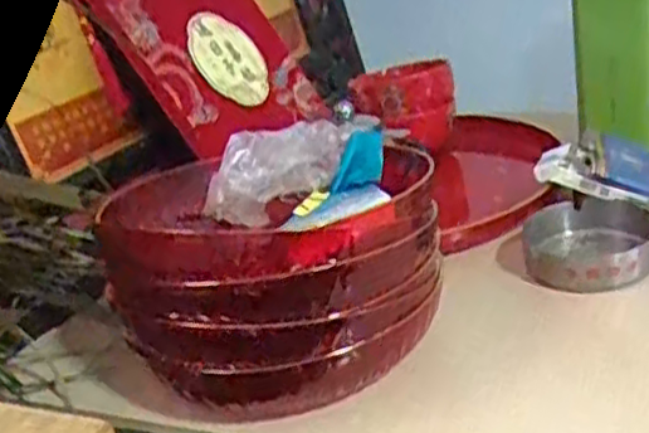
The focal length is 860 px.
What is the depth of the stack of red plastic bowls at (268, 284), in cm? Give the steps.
Edges: (107, 282), (441, 282)
Physical size ≈ 21.6 cm
Size in pixels = 441 − 107 = 334 px
Depth = focal length × physical size / size in pixels = 860 × 21.6 / 334 = 55.6 cm
